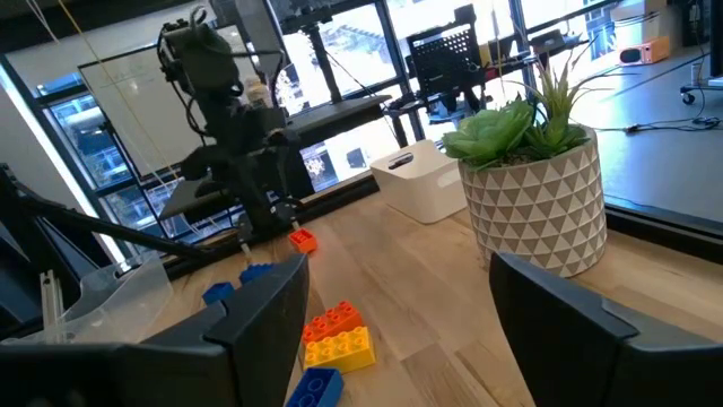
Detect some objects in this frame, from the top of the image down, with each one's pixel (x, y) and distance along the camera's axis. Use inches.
orange box: [658, 49], 148.7 in
whiteboard: [144, 109], 103.4 in
green succulent plant: [480, 140], 13.6 in
green succulent plant: [547, 140], 13.0 in
white plastic bin: [418, 181], 21.0 in
patterned plant pot: [549, 214], 12.9 in
clear plastic container: [118, 302], 20.4 in
orange toy brick: [340, 319], 15.1 in
yellow toy brick: [347, 352], 13.2 in

